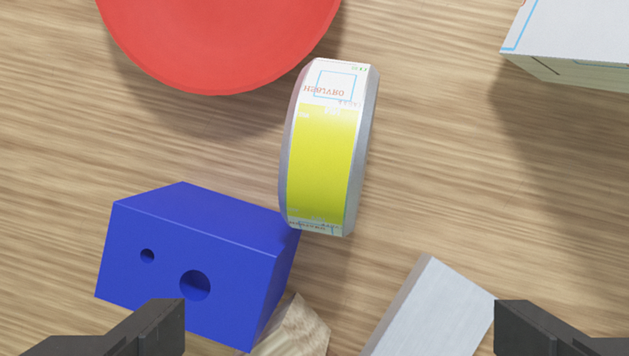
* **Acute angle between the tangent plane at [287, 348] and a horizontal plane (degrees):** 0 degrees
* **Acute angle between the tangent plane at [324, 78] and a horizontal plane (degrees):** 47 degrees
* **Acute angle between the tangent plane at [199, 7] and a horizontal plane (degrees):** 0 degrees
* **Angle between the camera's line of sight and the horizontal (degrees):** 78 degrees
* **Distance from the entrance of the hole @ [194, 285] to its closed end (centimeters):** 1.3 centimetres
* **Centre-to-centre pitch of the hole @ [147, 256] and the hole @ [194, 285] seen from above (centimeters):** 2.7 centimetres
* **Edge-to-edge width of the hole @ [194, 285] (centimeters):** 1.6 centimetres
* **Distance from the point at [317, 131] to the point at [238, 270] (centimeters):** 7.6 centimetres
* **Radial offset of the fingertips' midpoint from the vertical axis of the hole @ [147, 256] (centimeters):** 9.7 centimetres
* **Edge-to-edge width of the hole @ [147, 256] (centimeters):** 0.8 centimetres
